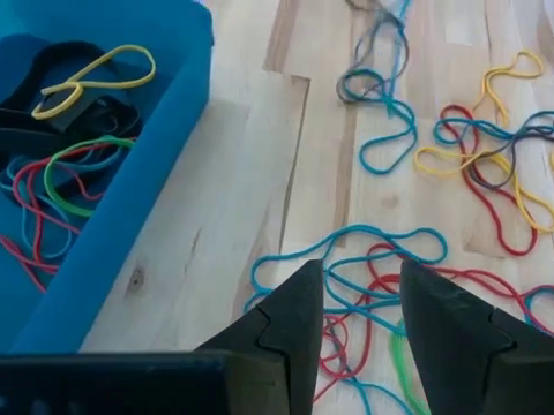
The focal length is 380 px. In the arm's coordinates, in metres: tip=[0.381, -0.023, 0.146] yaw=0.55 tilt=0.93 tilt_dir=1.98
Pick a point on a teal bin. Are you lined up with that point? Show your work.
Teal bin: at (15, 321)
Going straight down, the gripper lands at: (305, 363)
Offset right in the image ~ -0.163 m
Offset up in the image ~ 0.015 m
Image right, in the arm's axes = (cos(yaw), sin(yaw)) = (cos(0.55), sin(0.55)) = (0.853, 0.523)
Image up, in the arm's axes = (-sin(yaw), cos(yaw)) = (-0.523, 0.853)
Move = offset right * image right + offset up * image up = -0.163 * (0.853, 0.523) + 0.015 * (-0.523, 0.853) = (-0.147, -0.072) m
Goal = tip + move = (0.381, -0.023) + (-0.147, -0.072) = (0.234, -0.095) m
Length of the move = sqrt((-0.147)**2 + (-0.072)**2) = 0.164 m
Lined up (within 0.02 m)? 0.164 >= 0.02, so no
